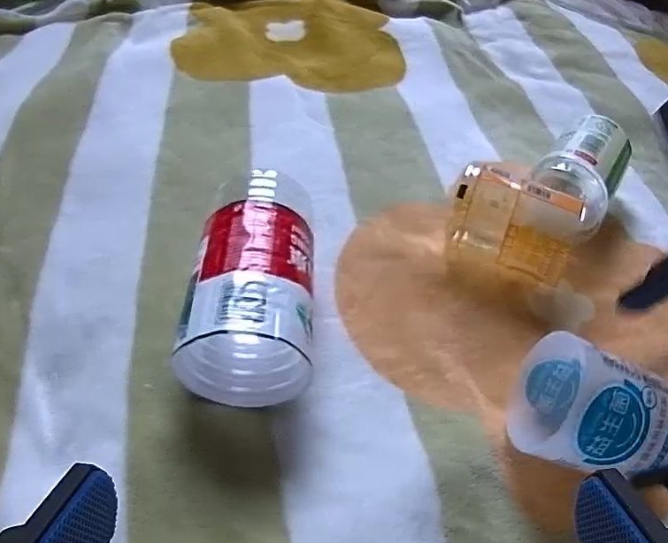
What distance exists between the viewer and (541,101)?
0.51 metres

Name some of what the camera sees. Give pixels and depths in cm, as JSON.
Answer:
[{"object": "green-labelled bottle", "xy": [592, 164], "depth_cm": 34.6}, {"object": "striped blanket", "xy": [81, 216], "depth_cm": 34.5}, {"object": "amber cup", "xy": [512, 230], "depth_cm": 31.4}]

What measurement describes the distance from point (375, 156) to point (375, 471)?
256mm

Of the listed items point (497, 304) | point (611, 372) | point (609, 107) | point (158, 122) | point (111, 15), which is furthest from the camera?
point (111, 15)

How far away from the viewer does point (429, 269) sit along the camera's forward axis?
34.1 cm

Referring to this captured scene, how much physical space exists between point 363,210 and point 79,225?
0.638 feet

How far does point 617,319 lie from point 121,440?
11.83 inches

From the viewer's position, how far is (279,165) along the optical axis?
0.40 m

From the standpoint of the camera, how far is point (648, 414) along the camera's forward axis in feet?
0.65

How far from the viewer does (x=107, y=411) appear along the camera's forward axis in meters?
0.25

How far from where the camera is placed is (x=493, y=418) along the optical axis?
0.877 ft

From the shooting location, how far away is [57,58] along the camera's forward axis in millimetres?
480

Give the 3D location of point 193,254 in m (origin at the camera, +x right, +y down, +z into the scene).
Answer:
(-0.087, -0.012, 0.331)

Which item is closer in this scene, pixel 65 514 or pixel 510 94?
pixel 65 514

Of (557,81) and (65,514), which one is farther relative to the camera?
(557,81)

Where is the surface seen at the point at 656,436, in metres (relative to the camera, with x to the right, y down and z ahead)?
(0.138, 0.069, 0.197)

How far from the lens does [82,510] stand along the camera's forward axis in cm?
9.4

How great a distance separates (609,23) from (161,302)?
766 mm
